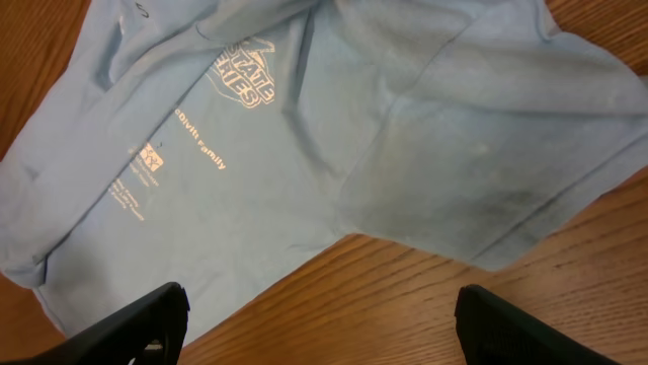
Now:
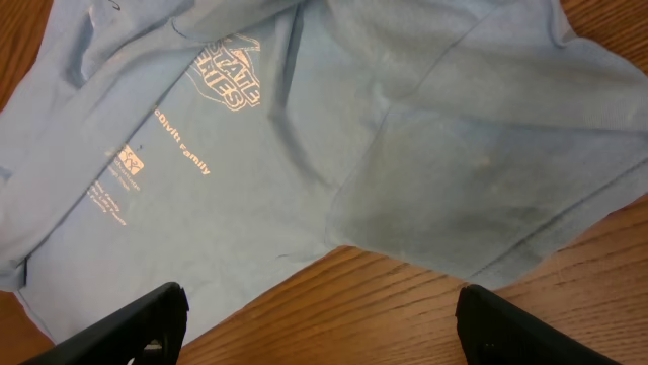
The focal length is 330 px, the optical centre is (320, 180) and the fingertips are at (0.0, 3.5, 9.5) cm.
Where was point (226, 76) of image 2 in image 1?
[242, 76]
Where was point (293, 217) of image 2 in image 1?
[303, 207]
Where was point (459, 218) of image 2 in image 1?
[459, 204]
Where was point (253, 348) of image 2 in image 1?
[264, 340]
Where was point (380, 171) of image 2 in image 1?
[385, 160]
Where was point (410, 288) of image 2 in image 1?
[416, 274]
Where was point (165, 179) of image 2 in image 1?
[183, 175]
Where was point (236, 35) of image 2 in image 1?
[253, 38]
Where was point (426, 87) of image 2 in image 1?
[427, 79]
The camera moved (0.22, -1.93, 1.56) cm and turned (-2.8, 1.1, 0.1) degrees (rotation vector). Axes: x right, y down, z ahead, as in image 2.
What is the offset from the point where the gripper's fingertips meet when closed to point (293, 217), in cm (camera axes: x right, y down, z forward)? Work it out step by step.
Match in image 1: (303, 207)
Lens distortion: small
Corrected for the turn = (303, 207) rotated by (2.8, -1.1, -0.1) degrees = (297, 191)
Shift in y = 191 - 217 = -26 px
Pixels from centre = 191 - 180 = 11 px
Depth = (focal length * move down - pixels from centre * move ahead) / shift = (330 * (-1.93) - 11 * 1.56) / (-26) = (-636.9 - 17.16) / (-26) = -654.06 / (-26) = 25.2 cm
Right of the camera = (x - centre x) * depth / focal length = (293 - 320) * 25.2 / 330 = -2.1 cm
Down from the camera = (y - centre y) * depth / focal length = (217 - 180) * 25.2 / 330 = 2.8 cm
From the fingertips = (right, down, depth) - fingertips = (-2.1, 2.8, 25.2) - (0.0, 3.5, 9.5) = (-2.1, -0.7, 15.7) cm
Between the fingers? no
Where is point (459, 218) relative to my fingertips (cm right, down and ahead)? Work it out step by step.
Match in image 1: (459, 204)
Lens distortion: small
Corrected for the turn = (459, 204) rotated by (2.8, -1.1, -0.1) degrees = (451, 187)
Shift in y = 187 - 218 = -31 px
Pixels from centre = 187 - 180 = 7 px
Depth = (focal length * move down - pixels from centre * move ahead) / shift = (330 * (-1.93) - 7 * 1.56) / (-31) = (-636.9 - 10.92) / (-31) = -647.82 / (-31) = 20.9 cm
Right of the camera = (x - centre x) * depth / focal length = (459 - 320) * 20.9 / 330 = 8.8 cm
Down from the camera = (y - centre y) * depth / focal length = (218 - 180) * 20.9 / 330 = 2.4 cm
From the fingertips = (right, down, depth) - fingertips = (8.8, 2.4, 20.9) - (0.0, 3.5, 9.5) = (8.8, -1.1, 11.4) cm
Between the fingers? no
